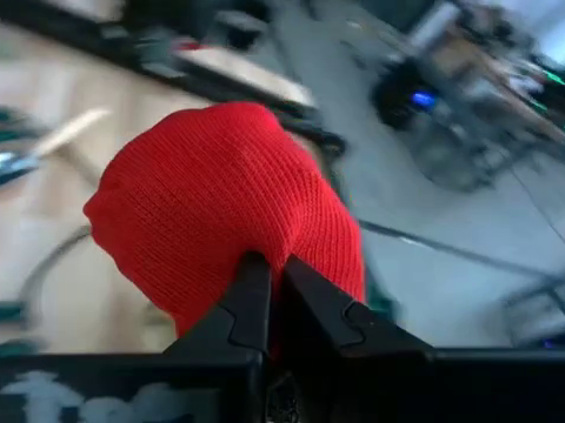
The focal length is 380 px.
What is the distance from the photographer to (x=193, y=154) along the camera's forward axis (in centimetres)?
11.3

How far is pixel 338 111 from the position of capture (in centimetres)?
303.7

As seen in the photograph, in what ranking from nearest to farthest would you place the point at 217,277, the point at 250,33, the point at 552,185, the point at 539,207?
the point at 217,277 → the point at 250,33 → the point at 539,207 → the point at 552,185

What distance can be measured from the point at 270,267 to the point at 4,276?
0.30 metres

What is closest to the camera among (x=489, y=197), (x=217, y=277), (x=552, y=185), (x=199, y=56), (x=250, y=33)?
(x=217, y=277)

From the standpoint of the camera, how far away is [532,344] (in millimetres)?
2554

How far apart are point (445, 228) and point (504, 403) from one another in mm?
3140

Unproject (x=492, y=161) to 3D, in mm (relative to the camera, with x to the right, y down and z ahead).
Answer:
(1866, -447, 3606)

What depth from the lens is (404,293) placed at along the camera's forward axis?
2.20 meters

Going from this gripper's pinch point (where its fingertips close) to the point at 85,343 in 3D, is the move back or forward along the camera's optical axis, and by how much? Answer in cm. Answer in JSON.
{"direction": "forward", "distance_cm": 19.0}

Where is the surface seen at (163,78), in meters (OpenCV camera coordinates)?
(-0.177, -0.197, 0.550)

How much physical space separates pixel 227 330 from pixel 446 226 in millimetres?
3176

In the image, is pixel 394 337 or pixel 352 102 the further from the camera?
pixel 352 102

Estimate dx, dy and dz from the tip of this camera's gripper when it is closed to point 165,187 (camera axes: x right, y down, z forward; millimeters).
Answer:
(-34, -25, 0)

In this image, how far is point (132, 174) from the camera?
11.5 centimetres

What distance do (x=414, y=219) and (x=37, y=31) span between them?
2618mm

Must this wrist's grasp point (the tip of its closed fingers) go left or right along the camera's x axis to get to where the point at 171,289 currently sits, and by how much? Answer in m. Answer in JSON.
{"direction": "left", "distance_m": 0.033}

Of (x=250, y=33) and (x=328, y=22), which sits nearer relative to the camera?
(x=250, y=33)

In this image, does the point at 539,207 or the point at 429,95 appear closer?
the point at 429,95

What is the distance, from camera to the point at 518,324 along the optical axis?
2705 mm

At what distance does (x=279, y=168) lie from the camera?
110 mm

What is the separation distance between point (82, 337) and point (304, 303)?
0.29 meters

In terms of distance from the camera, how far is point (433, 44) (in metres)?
3.65

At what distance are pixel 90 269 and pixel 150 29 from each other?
1.135 ft

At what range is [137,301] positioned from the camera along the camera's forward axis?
0.35 m

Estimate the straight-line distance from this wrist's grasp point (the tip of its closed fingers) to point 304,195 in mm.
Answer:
23

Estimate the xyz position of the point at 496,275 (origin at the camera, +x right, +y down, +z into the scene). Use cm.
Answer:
(157.5, 47.6, 299.9)
